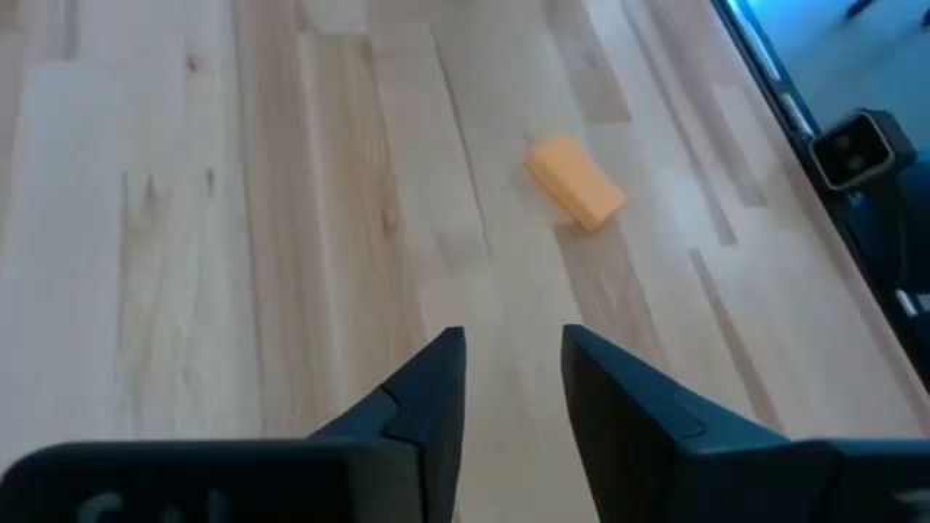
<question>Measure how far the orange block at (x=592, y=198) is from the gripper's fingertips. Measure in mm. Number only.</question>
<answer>189</answer>
